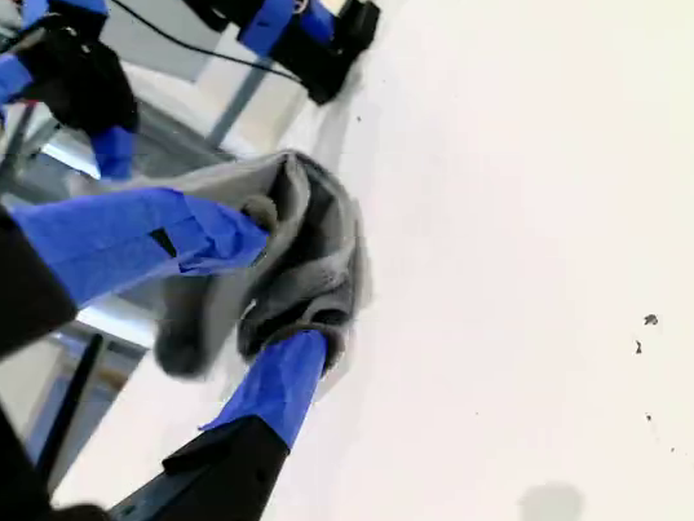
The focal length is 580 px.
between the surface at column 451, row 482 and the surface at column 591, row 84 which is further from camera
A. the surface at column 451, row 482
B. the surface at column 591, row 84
B
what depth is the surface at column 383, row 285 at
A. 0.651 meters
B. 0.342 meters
B
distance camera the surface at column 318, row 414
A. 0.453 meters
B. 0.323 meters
B
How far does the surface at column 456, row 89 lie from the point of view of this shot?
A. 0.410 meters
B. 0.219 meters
A
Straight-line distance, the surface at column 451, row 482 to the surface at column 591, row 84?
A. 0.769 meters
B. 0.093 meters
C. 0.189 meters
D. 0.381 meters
C
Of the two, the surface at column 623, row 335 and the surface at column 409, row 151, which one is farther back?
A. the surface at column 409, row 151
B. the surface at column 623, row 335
A
